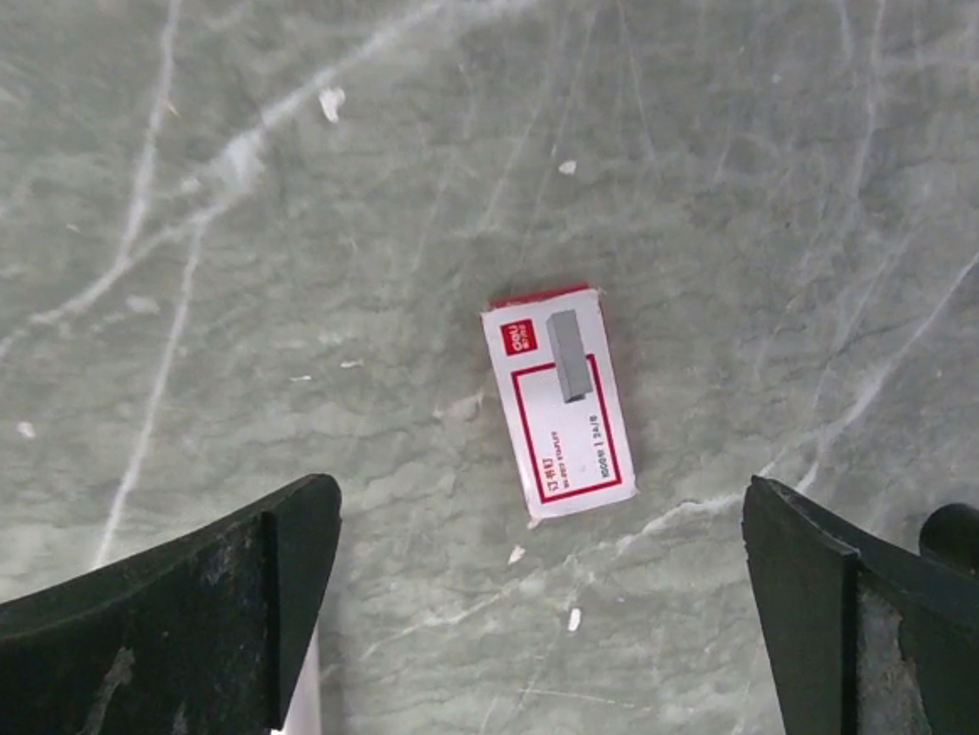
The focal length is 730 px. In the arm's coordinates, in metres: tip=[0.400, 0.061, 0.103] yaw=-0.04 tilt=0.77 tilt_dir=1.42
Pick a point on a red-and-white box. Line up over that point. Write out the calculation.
Red-and-white box: at (567, 429)
Where the gripper would land: (522, 431)
Gap right in the image ≈ 0.015 m
Gap up in the image ≈ 0.001 m
Image right, in the arm's axes = (cos(yaw), sin(yaw)) = (cos(-0.04), sin(-0.04)) = (0.999, -0.040)
Image up, in the arm's axes = (-sin(yaw), cos(yaw)) = (0.040, 0.999)
Move = gap right * image right + gap up * image up = 0.015 * (0.999, -0.040) + 0.001 * (0.040, 0.999) = (0.015, 0.000) m
Goal = tip + move = (0.400, 0.061) + (0.015, 0.000) = (0.415, 0.061) m
Length of the move = sqrt(0.015^2 + 0.000^2) = 0.015 m
Lined up already (within 0.02 m)? 0.015 < 0.02, so yes
